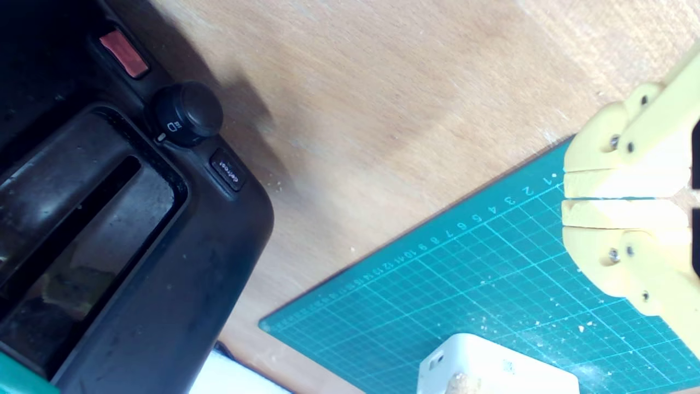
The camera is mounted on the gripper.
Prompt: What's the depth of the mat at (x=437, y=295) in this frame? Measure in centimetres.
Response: 40.7

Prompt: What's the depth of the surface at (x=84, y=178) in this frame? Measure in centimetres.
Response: 21.1

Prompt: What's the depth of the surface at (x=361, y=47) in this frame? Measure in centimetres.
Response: 26.1

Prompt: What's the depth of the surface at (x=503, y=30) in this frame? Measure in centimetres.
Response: 23.2

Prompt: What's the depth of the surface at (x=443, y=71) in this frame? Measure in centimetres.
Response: 25.6

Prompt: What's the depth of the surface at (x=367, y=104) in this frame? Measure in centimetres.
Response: 28.7

